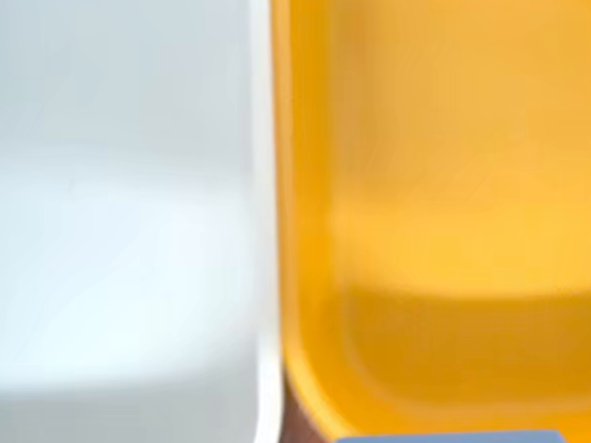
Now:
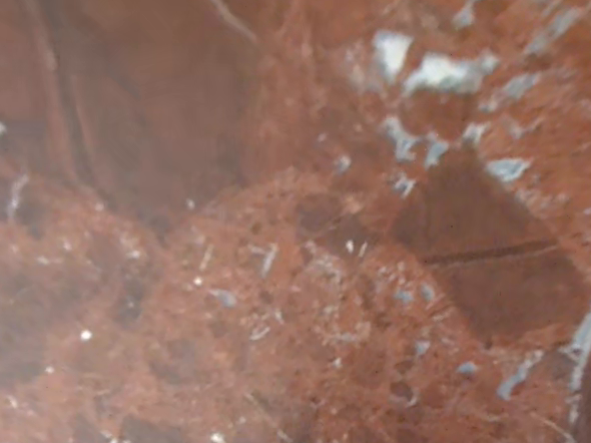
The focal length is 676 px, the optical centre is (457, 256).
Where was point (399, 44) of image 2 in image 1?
out of view
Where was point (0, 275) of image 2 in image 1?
out of view
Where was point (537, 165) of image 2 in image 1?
out of view
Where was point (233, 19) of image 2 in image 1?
out of view
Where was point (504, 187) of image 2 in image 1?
out of view
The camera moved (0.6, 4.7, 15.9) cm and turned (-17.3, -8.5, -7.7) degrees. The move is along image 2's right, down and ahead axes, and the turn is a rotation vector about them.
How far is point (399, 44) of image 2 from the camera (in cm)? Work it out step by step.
Match in image 1: out of view, so can't triangulate
Estimated depth: about 10.8 cm
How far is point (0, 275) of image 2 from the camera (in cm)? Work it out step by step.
Match in image 1: out of view, so can't triangulate
Estimated depth: about 11.4 cm
